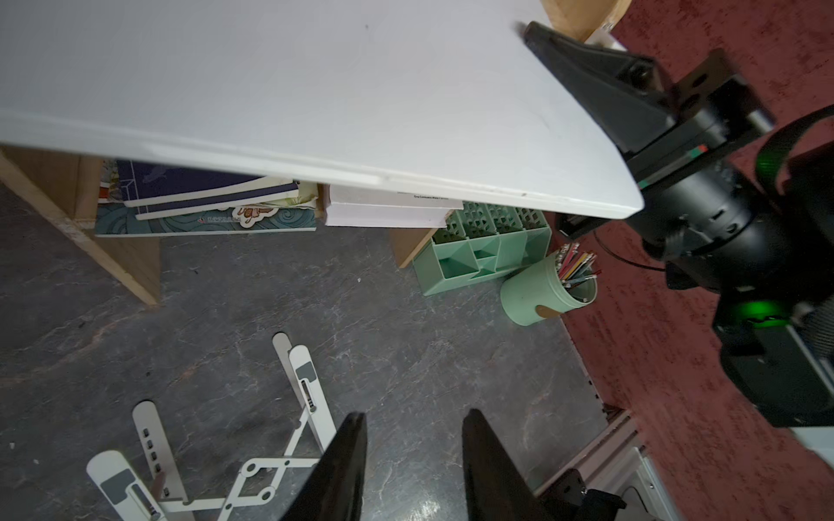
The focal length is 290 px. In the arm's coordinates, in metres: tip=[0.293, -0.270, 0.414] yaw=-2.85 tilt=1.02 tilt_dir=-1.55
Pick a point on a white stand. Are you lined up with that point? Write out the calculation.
White stand: at (137, 503)
Where the gripper would land, going straight down: (303, 426)
Error right in the picture: about -0.142 m
Error up in the picture: about -0.058 m
Picture right, in the arm's axes = (cos(yaw), sin(yaw)) = (cos(-2.85), sin(-2.85)) = (-0.958, -0.287)
Picture up, in the arm's axes = (-sin(yaw), cos(yaw)) = (0.287, -0.958)
Move = error right * picture right + error up * picture up = -0.142 * (-0.958, -0.287) + (-0.058) * (0.287, -0.958) = (0.119, 0.096) m
Goal = tip + move = (0.293, -0.270) + (0.119, 0.096) = (0.412, -0.174) m
Distance to move = sqrt(0.119^2 + 0.096^2) = 0.153 m
Lined up (within 0.02 m)? 0.153 >= 0.02, so no
